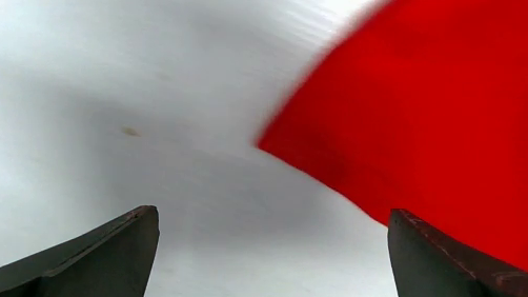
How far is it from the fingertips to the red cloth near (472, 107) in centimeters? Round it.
10 centimetres
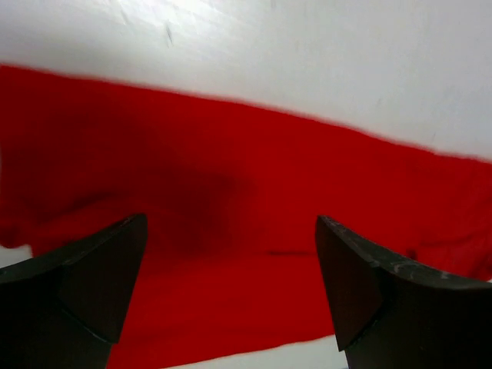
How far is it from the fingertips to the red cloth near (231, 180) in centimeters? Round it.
6 centimetres
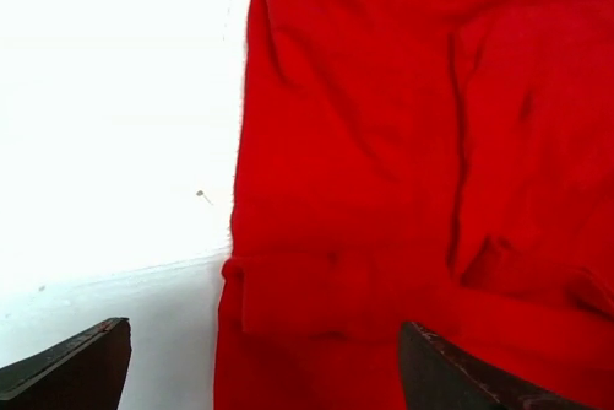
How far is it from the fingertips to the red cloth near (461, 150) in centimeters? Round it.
15 centimetres
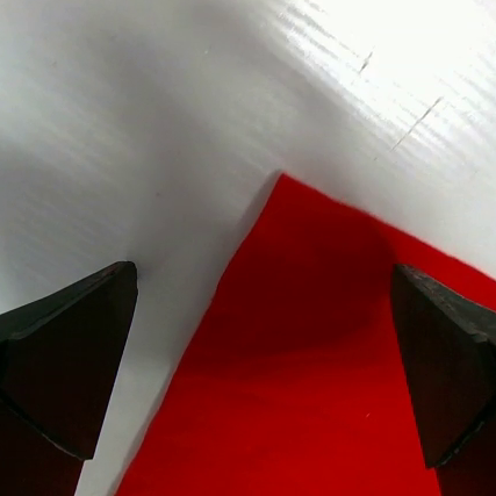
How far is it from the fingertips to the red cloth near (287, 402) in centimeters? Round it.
6 centimetres
